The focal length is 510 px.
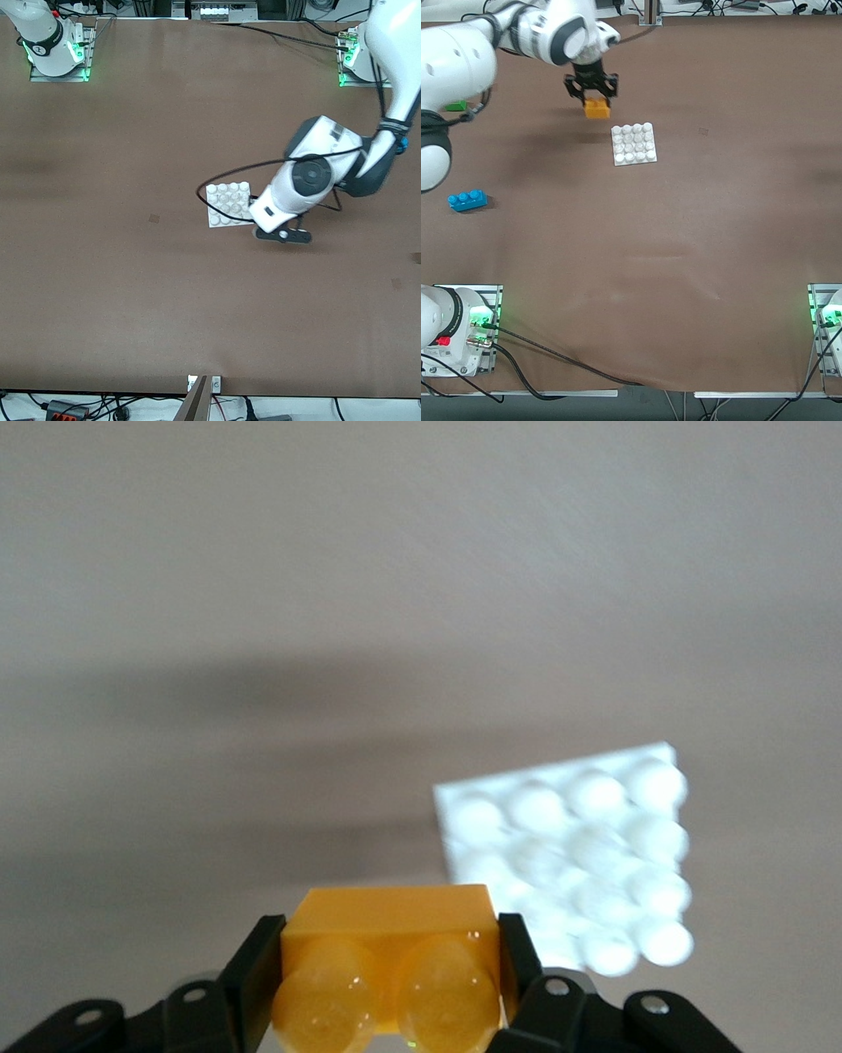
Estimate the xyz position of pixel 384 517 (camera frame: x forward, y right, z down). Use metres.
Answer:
(0.237, -0.019, -0.105)

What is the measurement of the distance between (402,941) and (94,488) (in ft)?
0.775

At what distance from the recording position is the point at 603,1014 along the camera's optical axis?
0.109 meters

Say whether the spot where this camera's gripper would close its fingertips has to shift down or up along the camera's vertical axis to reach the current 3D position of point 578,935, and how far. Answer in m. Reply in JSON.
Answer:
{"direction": "down", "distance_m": 0.042}

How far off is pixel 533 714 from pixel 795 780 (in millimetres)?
159

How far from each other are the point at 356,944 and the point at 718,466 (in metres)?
0.265

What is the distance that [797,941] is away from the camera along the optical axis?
31.5 centimetres

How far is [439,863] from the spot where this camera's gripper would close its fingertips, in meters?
0.122

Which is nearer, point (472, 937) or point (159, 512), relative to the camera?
point (472, 937)

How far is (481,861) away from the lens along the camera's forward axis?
26.8cm

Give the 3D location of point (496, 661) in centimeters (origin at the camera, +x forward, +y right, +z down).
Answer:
(25.8, 3.6, -4.1)

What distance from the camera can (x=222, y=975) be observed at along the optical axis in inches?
4.75

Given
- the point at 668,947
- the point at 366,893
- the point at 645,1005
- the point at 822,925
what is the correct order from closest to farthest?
the point at 645,1005 → the point at 366,893 → the point at 668,947 → the point at 822,925

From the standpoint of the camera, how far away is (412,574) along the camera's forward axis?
244 mm

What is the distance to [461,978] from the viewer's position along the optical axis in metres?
0.125

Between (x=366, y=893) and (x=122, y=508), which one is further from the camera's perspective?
(x=122, y=508)

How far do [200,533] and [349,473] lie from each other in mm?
74

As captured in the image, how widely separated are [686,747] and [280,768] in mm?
218

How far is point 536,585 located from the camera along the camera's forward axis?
0.250 m

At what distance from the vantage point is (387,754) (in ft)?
0.875

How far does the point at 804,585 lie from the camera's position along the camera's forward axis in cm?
25.8

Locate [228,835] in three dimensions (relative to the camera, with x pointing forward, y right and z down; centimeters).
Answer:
(27.2, -10.5, 4.9)

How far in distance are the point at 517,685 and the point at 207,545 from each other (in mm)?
163

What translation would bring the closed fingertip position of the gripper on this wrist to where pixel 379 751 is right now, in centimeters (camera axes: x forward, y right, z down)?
(10.2, -1.3, -5.8)

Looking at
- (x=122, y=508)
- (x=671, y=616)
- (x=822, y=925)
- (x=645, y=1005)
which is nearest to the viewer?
(x=645, y=1005)

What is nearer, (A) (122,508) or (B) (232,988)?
(B) (232,988)

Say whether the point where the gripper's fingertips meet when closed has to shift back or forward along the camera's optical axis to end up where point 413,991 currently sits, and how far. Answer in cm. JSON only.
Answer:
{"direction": "back", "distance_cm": 3.9}
